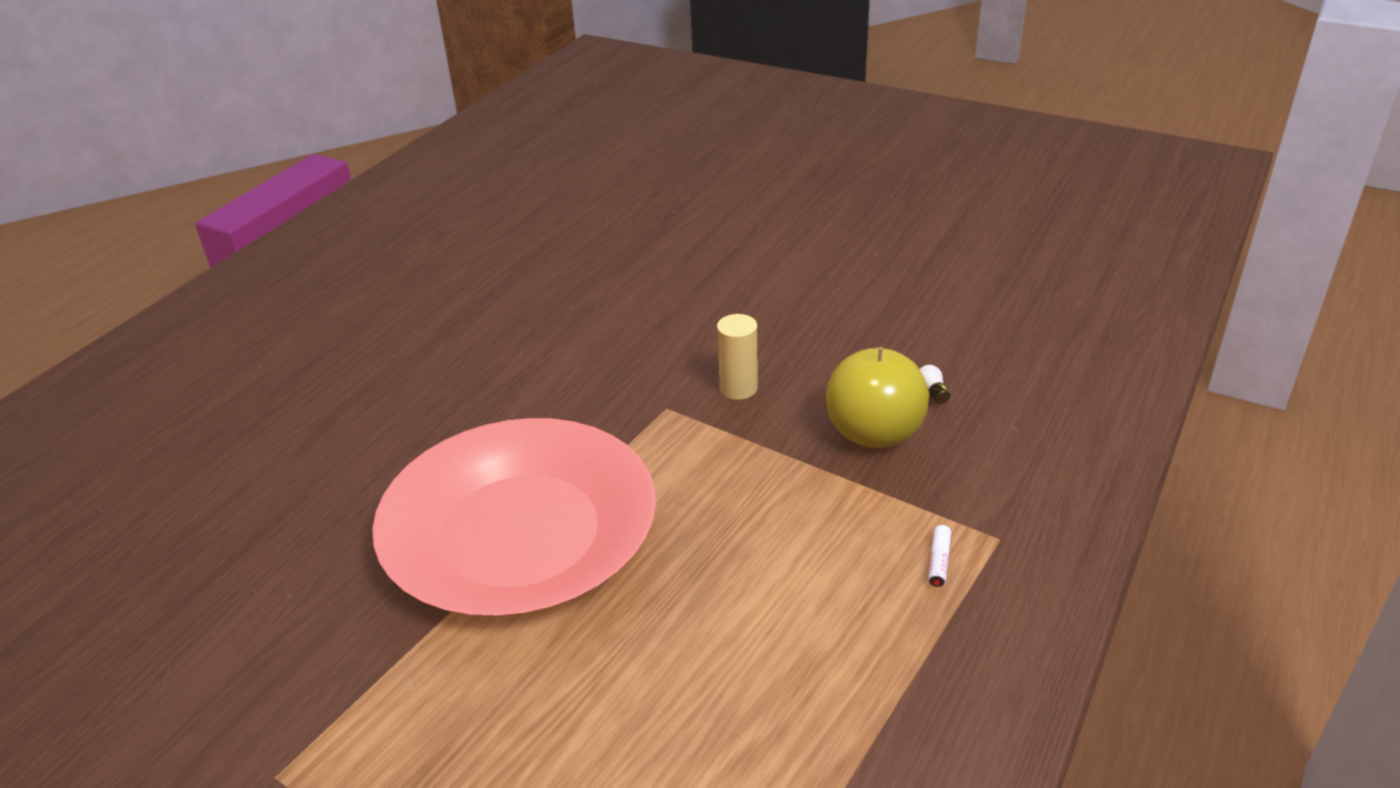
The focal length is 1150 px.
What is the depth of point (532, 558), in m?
0.73
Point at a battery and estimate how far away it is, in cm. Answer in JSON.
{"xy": [939, 556], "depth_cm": 70.5}
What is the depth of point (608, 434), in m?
0.79
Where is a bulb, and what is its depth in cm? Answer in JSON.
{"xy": [935, 383], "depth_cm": 83.5}
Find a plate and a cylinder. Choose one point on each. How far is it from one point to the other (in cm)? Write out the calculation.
Plate: pixel (514, 516), depth ≈ 75.7 cm
Cylinder: pixel (737, 356), depth ≈ 82.9 cm
Offset across the image ≈ 18.4 cm
Depth offset = 82.9 - 75.7 = 7.2 cm
Distance = sqrt(offset across the image^2 + depth offset^2) = sqrt(18.4^2 + 7.2^2) = 19.8 cm
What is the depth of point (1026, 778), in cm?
59.5
